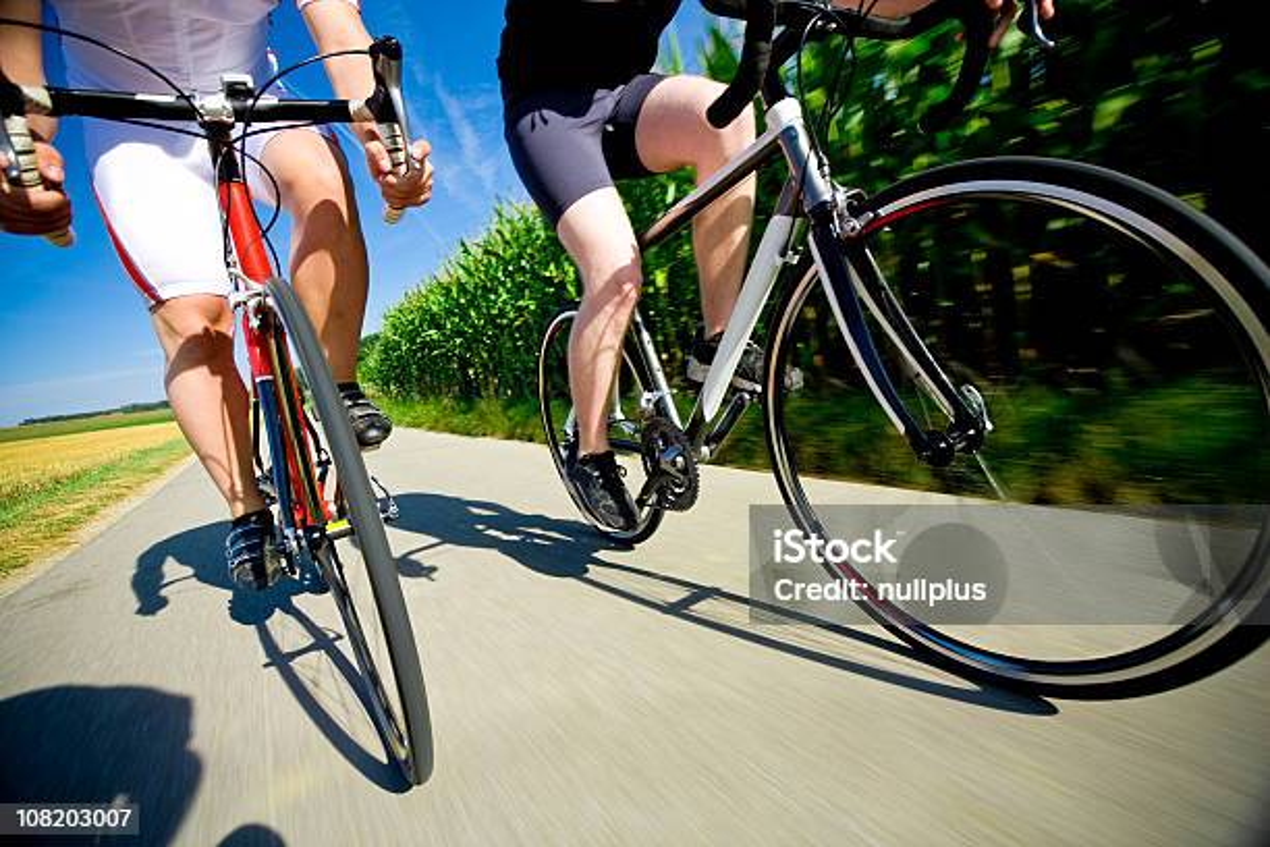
Q1. Could you estimate how far the bicycle fork at (853, 310) is from the camera in feet? A rough figure will do.
A1. 4 ft

Q2. Work out how far the black cycling shoe at (602, 488) is from the camera's viewpoint. Measure in feet. A rough figure will do.
A2. 5 ft

Q3. Distance from camera: which is greater, the point at (1185, 75) or the point at (885, 449)?
A3. the point at (885, 449)

Q4. Find the distance between the point at (613, 115) and the camera. Measure in feet. A rough figure will do.
A4. 5 ft

Q5. camera to the point at (997, 106) distance pls
Measure in feet. A rough figure will do.
A5. 6 ft

Q6. Calculate the distance from the bicycle fork at (853, 310) to the black cycling shoe at (602, 488). Measure in feet. A rough figure will do.
A6. 2 ft

